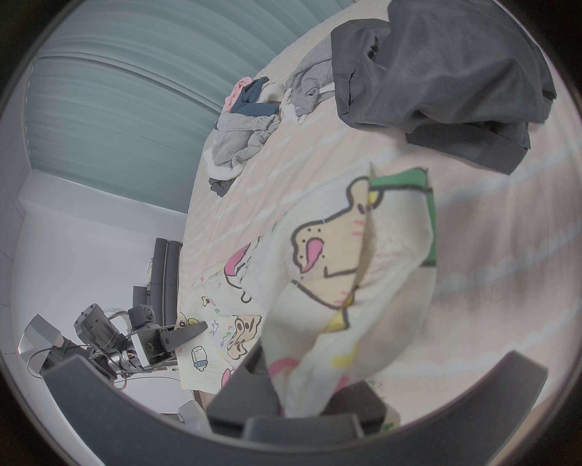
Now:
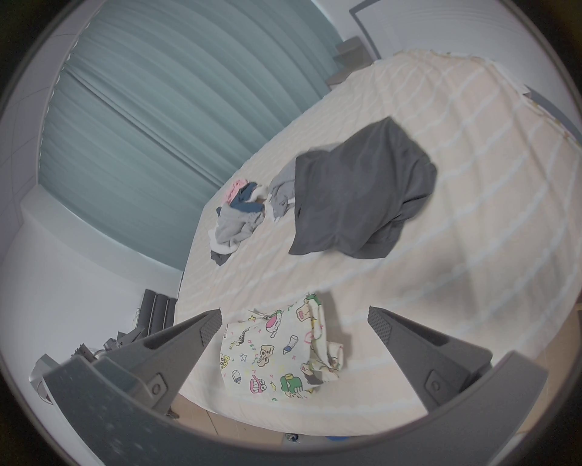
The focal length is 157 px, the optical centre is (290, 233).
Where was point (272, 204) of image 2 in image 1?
[292, 101]
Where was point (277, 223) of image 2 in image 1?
[302, 124]
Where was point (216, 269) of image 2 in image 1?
[217, 203]
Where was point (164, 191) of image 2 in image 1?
[160, 130]
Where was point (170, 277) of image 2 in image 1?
[179, 221]
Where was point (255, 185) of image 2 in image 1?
[265, 81]
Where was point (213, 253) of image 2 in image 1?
[212, 181]
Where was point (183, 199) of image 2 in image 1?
[182, 135]
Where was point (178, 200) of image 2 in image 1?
[177, 138]
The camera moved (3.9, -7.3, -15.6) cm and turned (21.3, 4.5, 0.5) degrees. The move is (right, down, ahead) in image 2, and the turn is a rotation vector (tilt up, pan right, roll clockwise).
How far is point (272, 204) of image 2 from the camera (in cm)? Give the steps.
Same point in image 1: (292, 101)
Lens distortion: too large to triangulate
Depth by eye ≈ 54.4 cm
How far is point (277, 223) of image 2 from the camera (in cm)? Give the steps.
Same point in image 1: (302, 124)
Lens distortion: too large to triangulate
Depth by eye ≈ 49.3 cm
